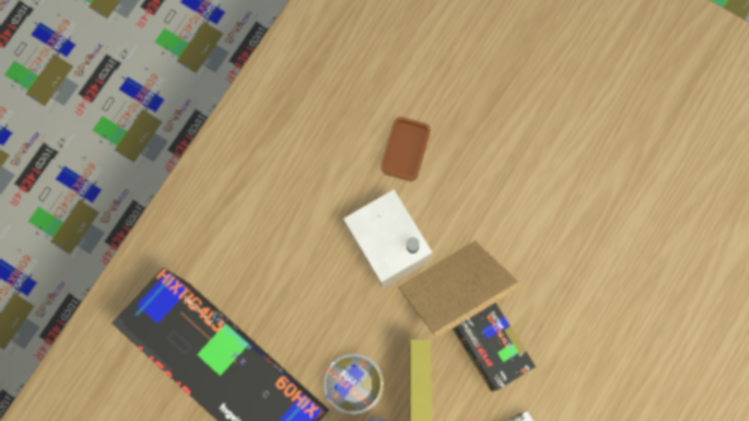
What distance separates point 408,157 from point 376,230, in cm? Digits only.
11.8
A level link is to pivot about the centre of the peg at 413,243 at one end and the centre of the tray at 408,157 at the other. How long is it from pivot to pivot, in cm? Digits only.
12.4
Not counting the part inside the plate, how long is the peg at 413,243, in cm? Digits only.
2.6
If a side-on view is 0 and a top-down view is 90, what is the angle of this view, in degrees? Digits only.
78
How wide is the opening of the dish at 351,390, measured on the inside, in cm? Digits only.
5.9
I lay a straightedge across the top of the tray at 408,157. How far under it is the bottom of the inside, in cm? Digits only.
0.8
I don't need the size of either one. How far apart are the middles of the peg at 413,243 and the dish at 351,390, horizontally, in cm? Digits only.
15.5
